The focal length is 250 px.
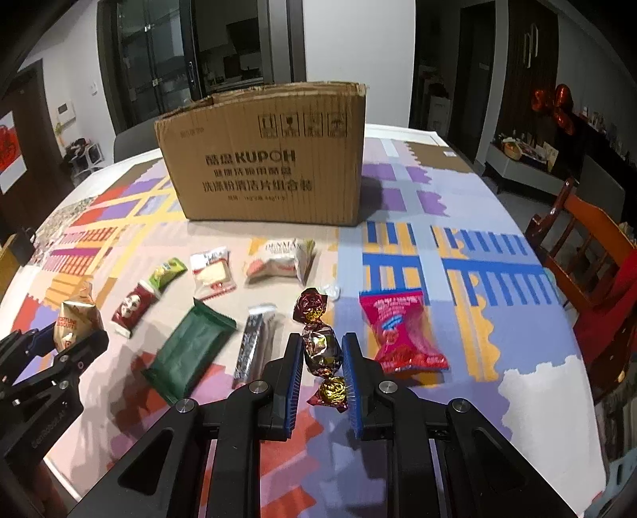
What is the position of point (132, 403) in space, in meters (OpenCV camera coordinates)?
(-0.170, 0.115, 0.148)

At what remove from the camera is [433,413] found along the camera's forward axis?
6.2 cm

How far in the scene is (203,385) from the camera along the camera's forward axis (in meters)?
0.166

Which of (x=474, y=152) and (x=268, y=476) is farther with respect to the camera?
(x=474, y=152)

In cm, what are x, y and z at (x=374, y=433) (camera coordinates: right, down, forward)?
(1.5, 4.7, 6.0)

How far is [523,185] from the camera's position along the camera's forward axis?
66.75 inches

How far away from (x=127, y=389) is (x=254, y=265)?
178 mm

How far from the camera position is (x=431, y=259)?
0.248 metres

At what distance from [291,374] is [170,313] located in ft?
0.634

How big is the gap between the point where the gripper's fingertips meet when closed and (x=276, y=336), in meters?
0.079

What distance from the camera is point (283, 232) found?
11.13 inches

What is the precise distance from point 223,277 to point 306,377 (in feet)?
0.414

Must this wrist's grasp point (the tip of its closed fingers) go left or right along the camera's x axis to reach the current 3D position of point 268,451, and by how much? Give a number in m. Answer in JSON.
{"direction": "left", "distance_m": 0.038}

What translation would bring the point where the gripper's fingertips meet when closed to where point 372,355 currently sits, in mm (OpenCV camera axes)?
(38, 27, 53)

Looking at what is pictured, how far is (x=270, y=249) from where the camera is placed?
22.7 centimetres

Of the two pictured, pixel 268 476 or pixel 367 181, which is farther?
pixel 367 181

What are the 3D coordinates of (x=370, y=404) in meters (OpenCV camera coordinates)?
(0.015, 0.040, 0.068)

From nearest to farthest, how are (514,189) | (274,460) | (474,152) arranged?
1. (274,460)
2. (514,189)
3. (474,152)

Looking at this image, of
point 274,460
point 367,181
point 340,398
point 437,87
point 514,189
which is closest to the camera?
point 340,398

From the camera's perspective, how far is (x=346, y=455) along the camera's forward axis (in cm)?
13.3

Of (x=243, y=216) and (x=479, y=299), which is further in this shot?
(x=243, y=216)

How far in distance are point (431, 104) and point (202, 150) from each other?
11.814ft

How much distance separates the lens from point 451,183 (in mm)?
365

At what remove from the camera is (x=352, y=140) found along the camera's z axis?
200 mm

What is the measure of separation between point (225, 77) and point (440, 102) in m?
3.174

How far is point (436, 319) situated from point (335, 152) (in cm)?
18.0

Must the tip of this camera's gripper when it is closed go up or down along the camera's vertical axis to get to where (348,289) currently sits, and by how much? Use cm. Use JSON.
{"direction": "up", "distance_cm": 2.3}
